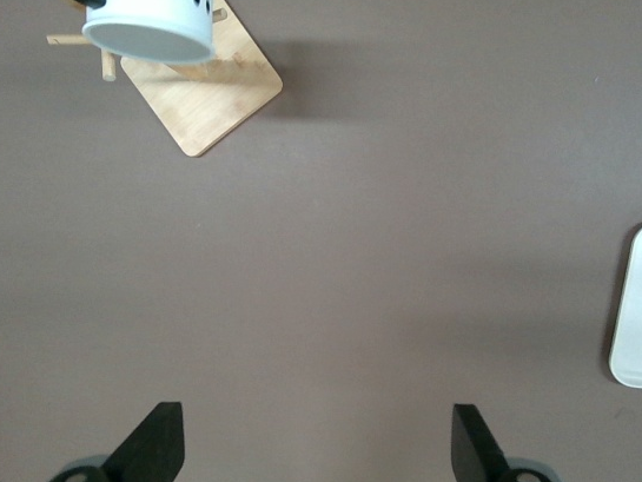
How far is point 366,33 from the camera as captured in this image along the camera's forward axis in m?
0.58

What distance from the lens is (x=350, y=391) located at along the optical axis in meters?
0.63

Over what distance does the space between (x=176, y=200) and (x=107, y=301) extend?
17.8cm

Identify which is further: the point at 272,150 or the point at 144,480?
the point at 272,150

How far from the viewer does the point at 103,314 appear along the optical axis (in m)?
0.67

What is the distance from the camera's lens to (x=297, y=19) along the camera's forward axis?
1.951ft

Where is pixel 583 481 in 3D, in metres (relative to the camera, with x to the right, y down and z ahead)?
(0.362, 0.332, 0.595)

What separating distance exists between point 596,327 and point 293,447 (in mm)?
447

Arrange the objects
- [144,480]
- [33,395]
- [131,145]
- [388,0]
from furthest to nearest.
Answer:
[33,395], [131,145], [388,0], [144,480]

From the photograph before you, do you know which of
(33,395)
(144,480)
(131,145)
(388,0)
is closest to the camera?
(144,480)

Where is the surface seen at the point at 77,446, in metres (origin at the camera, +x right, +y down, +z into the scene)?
(-0.366, 0.308, 0.691)

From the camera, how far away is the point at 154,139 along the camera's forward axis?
2.079 feet

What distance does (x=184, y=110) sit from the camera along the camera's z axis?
615mm

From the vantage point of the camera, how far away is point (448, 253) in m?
0.59

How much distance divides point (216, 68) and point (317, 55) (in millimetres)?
132

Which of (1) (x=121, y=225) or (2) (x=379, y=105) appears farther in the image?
(1) (x=121, y=225)

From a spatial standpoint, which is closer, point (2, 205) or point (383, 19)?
point (383, 19)

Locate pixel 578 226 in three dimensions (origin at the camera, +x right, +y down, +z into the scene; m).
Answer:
(0.332, -0.018, 0.568)

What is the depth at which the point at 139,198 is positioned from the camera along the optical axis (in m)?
0.64

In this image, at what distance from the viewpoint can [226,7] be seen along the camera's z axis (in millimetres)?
601

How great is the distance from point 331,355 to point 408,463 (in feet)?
0.62

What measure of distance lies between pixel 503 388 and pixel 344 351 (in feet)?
0.73

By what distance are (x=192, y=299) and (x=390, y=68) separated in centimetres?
40.9
